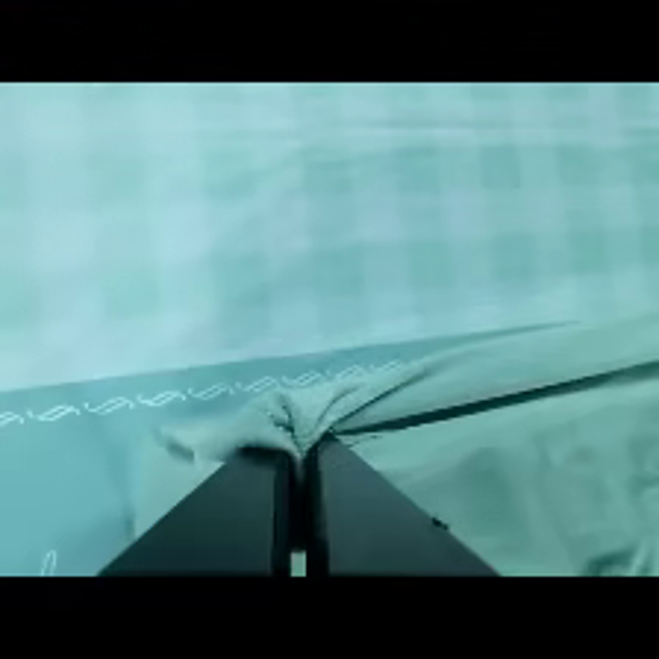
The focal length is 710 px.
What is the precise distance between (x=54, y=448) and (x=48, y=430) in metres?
0.012

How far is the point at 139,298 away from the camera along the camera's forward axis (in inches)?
18.64

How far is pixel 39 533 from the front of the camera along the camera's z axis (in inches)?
17.38

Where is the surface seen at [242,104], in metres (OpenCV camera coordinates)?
(-0.046, -0.171, 0.510)

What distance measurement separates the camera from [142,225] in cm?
47.9

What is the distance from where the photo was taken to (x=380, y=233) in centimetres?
53.5

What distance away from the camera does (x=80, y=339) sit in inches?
18.07

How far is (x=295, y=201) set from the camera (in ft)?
1.693

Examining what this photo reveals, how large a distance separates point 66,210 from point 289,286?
160mm

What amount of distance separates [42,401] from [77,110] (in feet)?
0.643

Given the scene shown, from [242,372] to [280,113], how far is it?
0.193 meters

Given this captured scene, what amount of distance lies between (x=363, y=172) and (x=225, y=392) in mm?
197

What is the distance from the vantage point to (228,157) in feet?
1.650

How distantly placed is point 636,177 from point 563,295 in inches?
5.24

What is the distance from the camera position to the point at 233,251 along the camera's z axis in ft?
1.632

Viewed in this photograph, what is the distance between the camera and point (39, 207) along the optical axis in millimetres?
459

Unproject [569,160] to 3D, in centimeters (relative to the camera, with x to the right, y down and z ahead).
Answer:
(22.1, -15.2, 59.5)

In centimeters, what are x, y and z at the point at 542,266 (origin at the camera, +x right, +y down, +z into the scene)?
(19.3, -6.1, 57.9)
